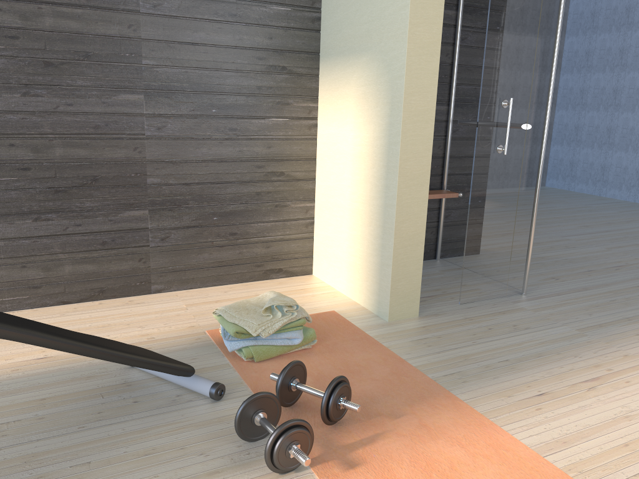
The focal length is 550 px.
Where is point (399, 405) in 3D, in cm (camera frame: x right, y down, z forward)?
(30, 63, 209)

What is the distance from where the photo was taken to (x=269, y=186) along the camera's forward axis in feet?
11.1

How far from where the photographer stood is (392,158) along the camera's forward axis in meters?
2.75

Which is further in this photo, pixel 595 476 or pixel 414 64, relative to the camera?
pixel 414 64

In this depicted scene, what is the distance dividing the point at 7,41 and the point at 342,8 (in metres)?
1.69

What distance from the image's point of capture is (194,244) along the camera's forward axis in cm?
324

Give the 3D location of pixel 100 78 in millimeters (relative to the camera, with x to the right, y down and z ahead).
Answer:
(-1113, -815, 2808)

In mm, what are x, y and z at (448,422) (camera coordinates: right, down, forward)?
(467, 660, 1994)

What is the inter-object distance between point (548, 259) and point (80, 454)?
3.56 metres

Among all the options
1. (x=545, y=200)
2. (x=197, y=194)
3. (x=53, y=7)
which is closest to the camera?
(x=53, y=7)

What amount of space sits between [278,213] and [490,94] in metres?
1.40

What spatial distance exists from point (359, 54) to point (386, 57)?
257 mm

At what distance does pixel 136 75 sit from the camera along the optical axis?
288cm

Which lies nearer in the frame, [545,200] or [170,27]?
[170,27]

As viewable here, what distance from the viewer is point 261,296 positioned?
8.96ft

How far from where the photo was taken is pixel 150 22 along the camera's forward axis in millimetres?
2855

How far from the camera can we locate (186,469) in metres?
1.70

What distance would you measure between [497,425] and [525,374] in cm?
47

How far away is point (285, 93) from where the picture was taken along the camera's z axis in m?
3.28

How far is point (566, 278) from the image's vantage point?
377 centimetres

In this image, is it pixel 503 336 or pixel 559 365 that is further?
pixel 503 336

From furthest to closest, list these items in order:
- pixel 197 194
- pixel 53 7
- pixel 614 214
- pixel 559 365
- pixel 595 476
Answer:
pixel 614 214 → pixel 197 194 → pixel 53 7 → pixel 559 365 → pixel 595 476

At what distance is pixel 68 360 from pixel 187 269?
100 cm
